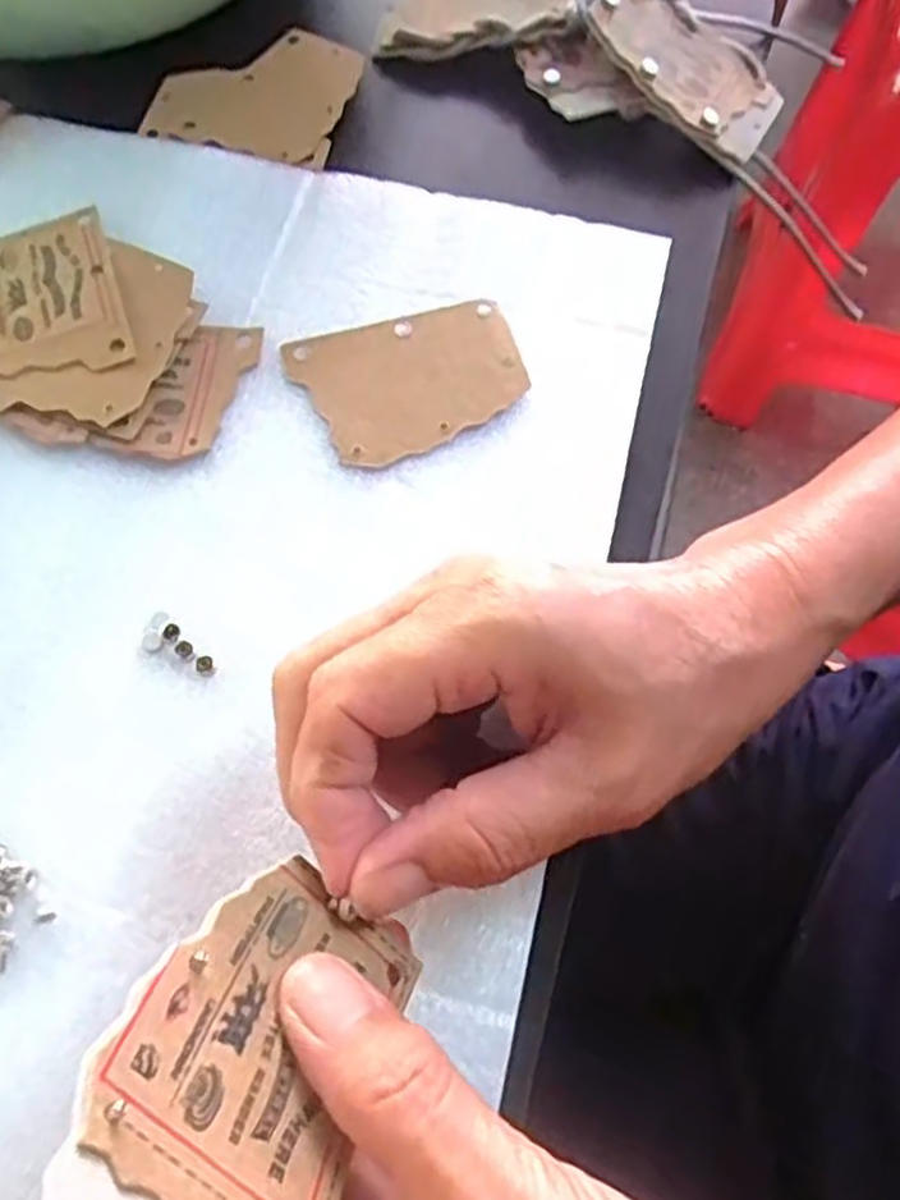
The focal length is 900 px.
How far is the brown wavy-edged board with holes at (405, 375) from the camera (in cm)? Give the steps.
Edge pixels: (314, 410), (524, 363)
True span ≈ 7.4 cm
Span in the image = √((524 − 314)² + (410 − 363)²) = 215 px
Distance from the camera = focal length × true span / span in the image = 900 × 7.4 / 215 = 31.0 cm
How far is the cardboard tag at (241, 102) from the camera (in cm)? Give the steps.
Edge pixels: (163, 80), (341, 116)
True span ≈ 7.7 cm
Span in the image = √((341 − 163)² + (116 − 80)²) = 182 px
Distance from the camera = focal length × true span / span in the image = 900 × 7.7 / 182 = 38.1 cm
